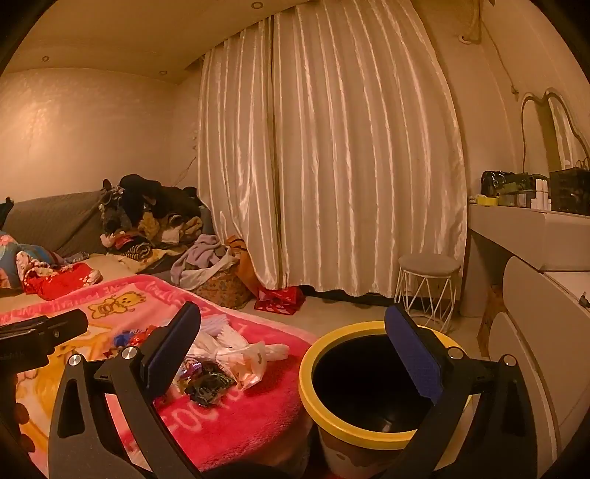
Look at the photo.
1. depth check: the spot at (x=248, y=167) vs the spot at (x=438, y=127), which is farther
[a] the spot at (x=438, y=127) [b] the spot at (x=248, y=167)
b
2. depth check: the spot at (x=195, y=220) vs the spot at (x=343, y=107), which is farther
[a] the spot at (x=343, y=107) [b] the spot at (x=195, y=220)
b
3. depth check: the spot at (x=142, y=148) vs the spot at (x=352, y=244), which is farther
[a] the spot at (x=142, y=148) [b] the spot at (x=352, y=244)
a
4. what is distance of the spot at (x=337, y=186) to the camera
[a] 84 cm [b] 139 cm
b
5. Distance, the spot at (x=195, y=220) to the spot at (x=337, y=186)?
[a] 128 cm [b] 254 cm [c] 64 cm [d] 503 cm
a
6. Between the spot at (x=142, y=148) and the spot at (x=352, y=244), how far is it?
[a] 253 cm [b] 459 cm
a
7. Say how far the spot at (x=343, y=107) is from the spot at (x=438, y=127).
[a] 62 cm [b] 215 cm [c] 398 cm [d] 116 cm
a
